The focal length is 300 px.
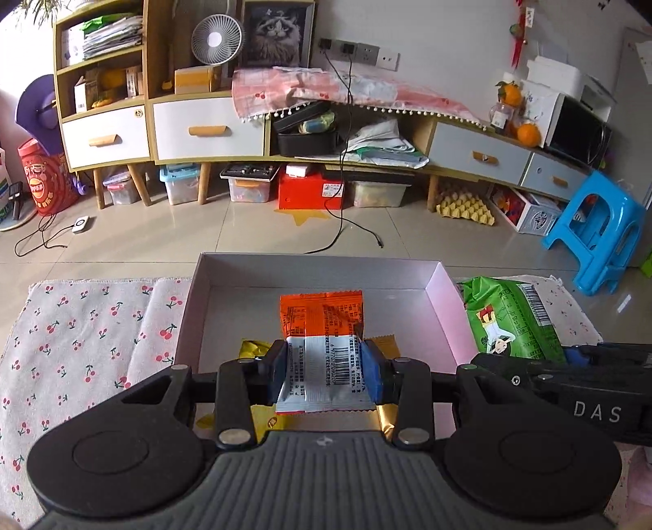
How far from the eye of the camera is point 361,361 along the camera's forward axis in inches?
5.50

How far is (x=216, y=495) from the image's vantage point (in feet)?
0.14

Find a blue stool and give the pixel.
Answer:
(599, 241)

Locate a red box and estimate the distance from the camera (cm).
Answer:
(310, 192), 99.7 cm

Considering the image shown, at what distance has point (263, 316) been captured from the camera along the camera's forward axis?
28.1 cm

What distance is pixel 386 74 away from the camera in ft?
3.20

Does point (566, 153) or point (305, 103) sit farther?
point (566, 153)

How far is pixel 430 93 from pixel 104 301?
108.6 cm

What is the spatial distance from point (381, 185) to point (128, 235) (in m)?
0.89

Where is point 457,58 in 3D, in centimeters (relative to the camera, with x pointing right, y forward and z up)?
(54.3, 90.8, 89.1)

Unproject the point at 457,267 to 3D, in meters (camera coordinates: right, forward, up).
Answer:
(0.440, 0.935, 0.034)

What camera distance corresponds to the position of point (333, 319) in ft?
0.53

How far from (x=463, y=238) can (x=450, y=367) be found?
0.92 m

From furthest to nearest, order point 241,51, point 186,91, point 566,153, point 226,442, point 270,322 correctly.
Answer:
point 566,153 > point 241,51 > point 186,91 > point 270,322 > point 226,442

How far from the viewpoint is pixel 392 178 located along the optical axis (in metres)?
1.01

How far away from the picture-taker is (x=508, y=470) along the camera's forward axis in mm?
43

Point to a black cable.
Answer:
(341,227)

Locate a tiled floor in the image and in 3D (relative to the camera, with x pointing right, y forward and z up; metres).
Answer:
(245,241), at (-0.236, 0.893, 0.110)

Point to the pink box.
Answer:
(446,310)

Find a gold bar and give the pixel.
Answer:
(387, 347)

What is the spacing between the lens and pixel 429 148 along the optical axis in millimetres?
929

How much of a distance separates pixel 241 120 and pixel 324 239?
1.486ft

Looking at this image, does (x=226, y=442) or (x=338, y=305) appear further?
(x=338, y=305)
